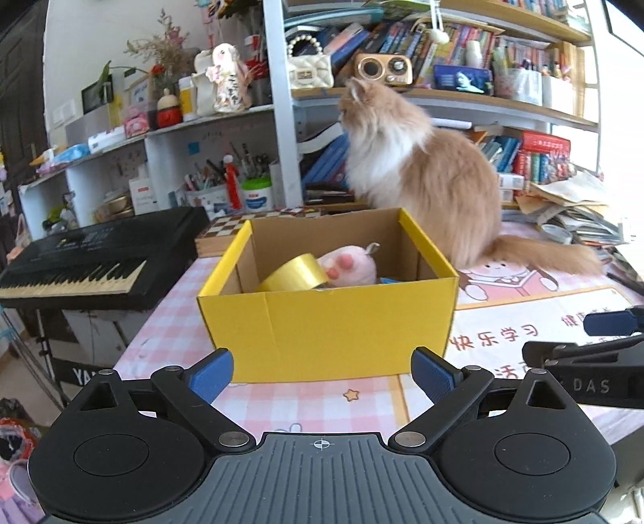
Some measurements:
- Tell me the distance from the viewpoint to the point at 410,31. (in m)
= 0.542
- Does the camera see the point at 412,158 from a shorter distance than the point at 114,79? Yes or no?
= Yes.
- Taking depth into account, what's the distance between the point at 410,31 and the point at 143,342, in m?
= 0.876
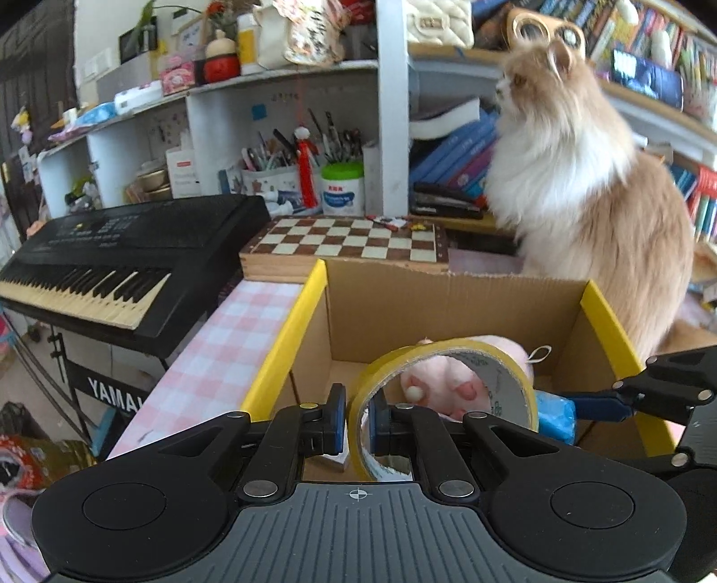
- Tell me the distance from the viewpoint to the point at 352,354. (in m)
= 0.321
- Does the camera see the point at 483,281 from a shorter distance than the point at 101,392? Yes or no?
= Yes.
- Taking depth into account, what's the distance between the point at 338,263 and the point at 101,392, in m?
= 0.994
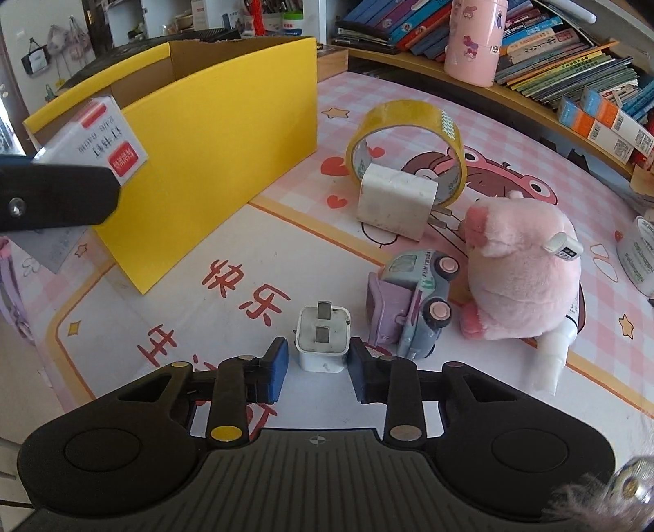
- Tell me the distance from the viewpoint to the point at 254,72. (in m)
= 0.173
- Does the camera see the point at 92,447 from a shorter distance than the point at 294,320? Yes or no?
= Yes.
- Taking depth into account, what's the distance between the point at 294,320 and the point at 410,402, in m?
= 0.117
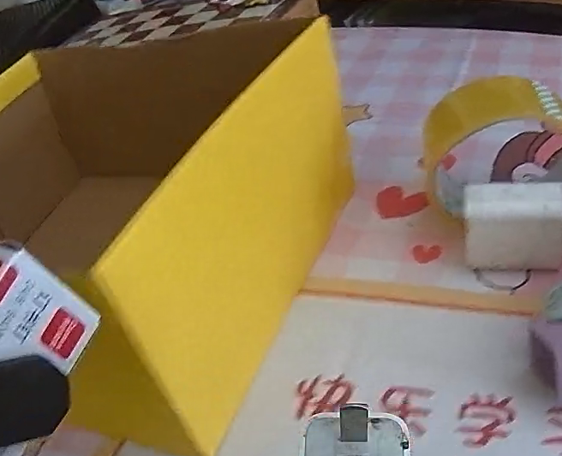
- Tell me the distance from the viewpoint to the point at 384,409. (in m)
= 0.271
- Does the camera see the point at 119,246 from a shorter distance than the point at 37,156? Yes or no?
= Yes.
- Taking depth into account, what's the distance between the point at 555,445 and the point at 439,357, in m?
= 0.071
